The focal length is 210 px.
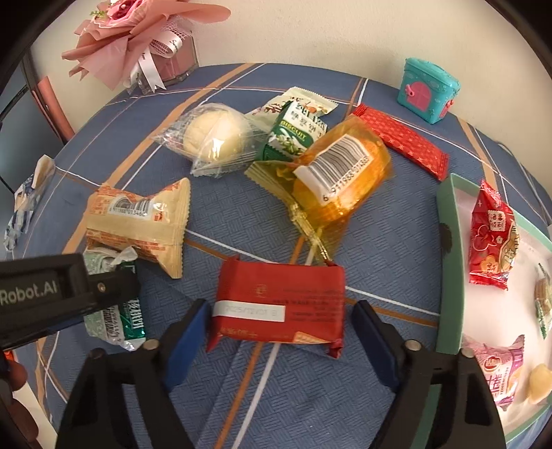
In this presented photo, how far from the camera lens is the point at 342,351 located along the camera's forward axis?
0.109m

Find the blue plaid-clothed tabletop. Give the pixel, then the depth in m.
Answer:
(220,214), 0.153 m

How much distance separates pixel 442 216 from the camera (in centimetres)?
13.7

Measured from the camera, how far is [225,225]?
0.488 feet

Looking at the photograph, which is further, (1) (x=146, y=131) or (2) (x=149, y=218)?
(1) (x=146, y=131)

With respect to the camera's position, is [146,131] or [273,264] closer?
[273,264]

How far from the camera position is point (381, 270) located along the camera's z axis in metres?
0.129

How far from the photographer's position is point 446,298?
0.109m

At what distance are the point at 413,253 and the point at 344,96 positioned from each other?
0.754ft

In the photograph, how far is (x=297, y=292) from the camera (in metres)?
0.103

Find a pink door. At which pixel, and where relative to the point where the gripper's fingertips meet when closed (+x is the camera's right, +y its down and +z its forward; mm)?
[427, 89], offset (201, -246, 48)

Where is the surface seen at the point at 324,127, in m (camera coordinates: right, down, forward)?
(0.038, -0.101, 0.162)

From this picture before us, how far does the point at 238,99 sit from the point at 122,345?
0.295 meters

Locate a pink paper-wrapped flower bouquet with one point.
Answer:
[138,38]

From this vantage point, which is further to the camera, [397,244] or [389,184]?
[389,184]

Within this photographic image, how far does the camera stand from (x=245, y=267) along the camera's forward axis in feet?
0.358

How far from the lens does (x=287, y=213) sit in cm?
15.1

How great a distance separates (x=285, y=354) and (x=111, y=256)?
12.8 centimetres

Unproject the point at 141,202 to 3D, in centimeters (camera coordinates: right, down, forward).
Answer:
(-9.3, -2.8, 11.8)

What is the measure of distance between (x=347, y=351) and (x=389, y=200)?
11.8 centimetres
